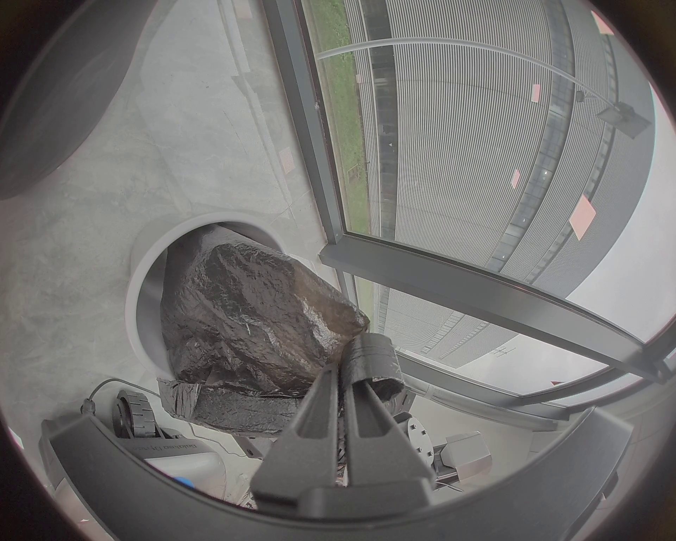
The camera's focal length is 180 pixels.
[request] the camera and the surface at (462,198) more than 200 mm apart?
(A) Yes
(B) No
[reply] A
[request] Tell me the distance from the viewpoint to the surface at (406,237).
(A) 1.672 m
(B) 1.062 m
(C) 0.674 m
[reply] C
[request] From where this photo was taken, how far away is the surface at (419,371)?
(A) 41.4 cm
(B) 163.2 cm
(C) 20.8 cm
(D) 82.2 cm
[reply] B
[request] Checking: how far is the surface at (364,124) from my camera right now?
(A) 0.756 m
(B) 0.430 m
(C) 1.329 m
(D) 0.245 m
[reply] B
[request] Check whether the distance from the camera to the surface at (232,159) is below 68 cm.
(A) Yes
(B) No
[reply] A
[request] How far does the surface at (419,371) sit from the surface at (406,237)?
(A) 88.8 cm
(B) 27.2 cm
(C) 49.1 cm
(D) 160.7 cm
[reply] D
